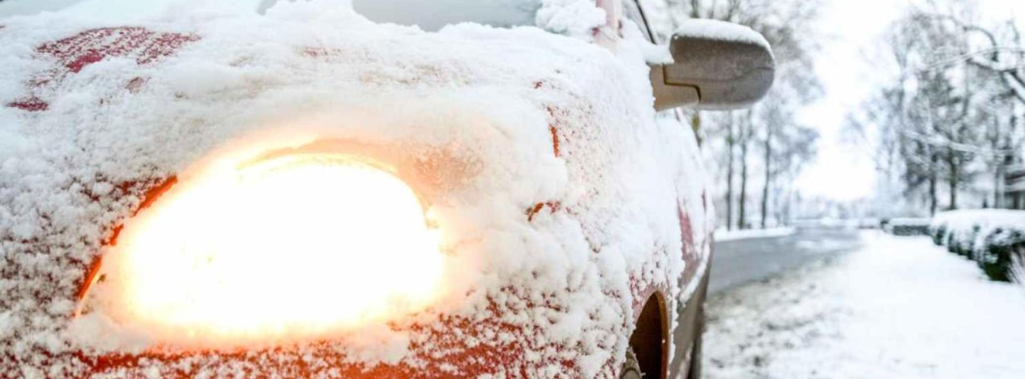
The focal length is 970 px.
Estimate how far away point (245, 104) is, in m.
1.195
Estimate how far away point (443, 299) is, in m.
1.085
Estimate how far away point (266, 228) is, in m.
1.114
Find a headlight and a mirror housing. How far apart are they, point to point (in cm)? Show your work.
Headlight: pixel (274, 252), depth ≈ 110.2 cm
Mirror housing: pixel (714, 68), depth ≈ 178.6 cm
Difference in the image plane ≈ 70.8 cm
Depth difference = 178.6 - 110.2 = 68.4 cm
Total distance = √(difference in the image plane² + depth difference²) = √(70.8² + 68.4²) = 98.4 cm
